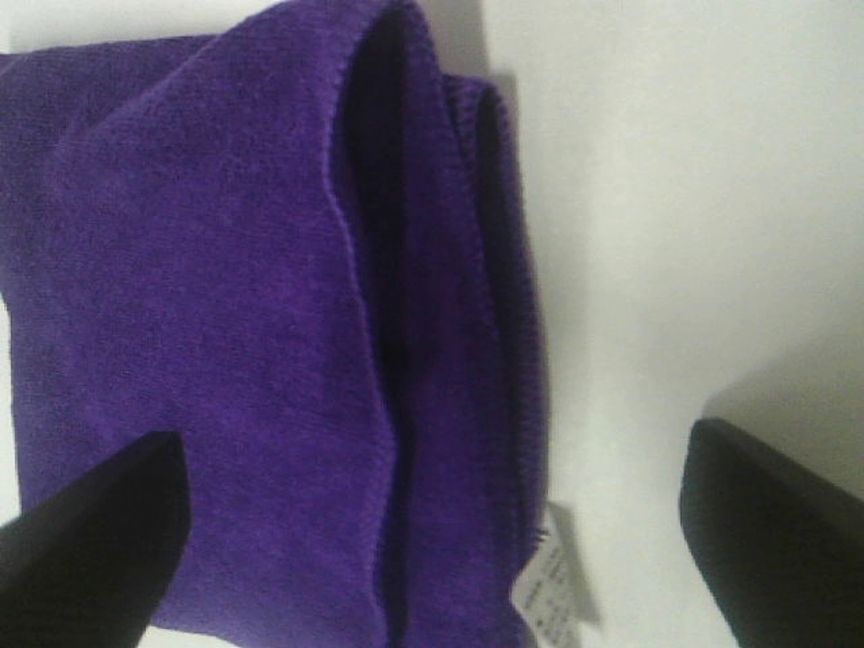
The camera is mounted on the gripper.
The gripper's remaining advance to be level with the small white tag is 0.9 cm.
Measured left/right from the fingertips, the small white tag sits 2.5 cm right.
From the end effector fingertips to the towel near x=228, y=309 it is 7.1 cm.
